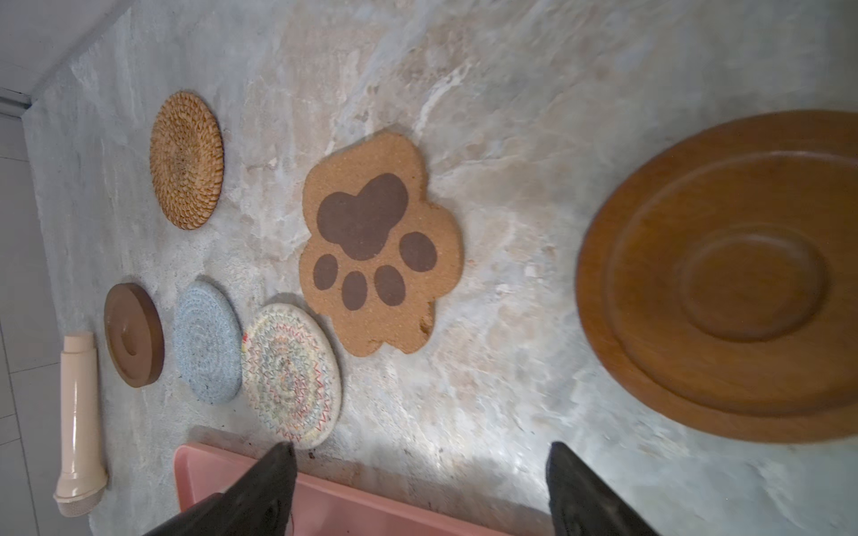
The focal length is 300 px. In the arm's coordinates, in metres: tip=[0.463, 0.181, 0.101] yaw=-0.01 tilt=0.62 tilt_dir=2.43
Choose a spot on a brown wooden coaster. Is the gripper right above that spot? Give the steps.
Brown wooden coaster: pixel (716, 283)
Spot straight below the gripper: (482, 375)
Gap right in the image: about 0.091 m
Gap up in the image: about 0.052 m
Image right, in the arm's axes = (cos(yaw), sin(yaw)) = (cos(-0.01), sin(-0.01)) = (1.000, -0.010)
Image up, in the arm's axes = (-sin(yaw), cos(yaw)) = (0.010, 1.000)
Move = gap right * image right + gap up * image up = 0.091 * (1.000, -0.010) + 0.052 * (0.010, 1.000) = (0.092, 0.051) m
Goal = tip + move = (0.463, 0.181) + (0.092, 0.051) = (0.555, 0.232) m
Length of the move = sqrt(0.092^2 + 0.051^2) = 0.105 m
Lined up (within 0.02 m)? 0.105 >= 0.02, so no
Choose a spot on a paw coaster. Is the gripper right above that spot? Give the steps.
Paw coaster: pixel (382, 252)
Spot straight below the gripper: (482, 375)
Gap right in the image: about -0.060 m
Gap up in the image: about 0.064 m
Image right, in the arm's axes = (cos(yaw), sin(yaw)) = (cos(-0.01), sin(-0.01)) = (1.000, -0.010)
Image up, in the arm's axes = (-sin(yaw), cos(yaw)) = (0.010, 1.000)
Move = gap right * image right + gap up * image up = -0.060 * (1.000, -0.010) + 0.064 * (0.010, 1.000) = (-0.059, 0.065) m
Goal = tip + move = (0.463, 0.181) + (-0.059, 0.065) = (0.404, 0.246) m
Length of the move = sqrt((-0.059)^2 + 0.065^2) = 0.088 m
Lined up (within 0.02 m)? 0.088 >= 0.02, so no
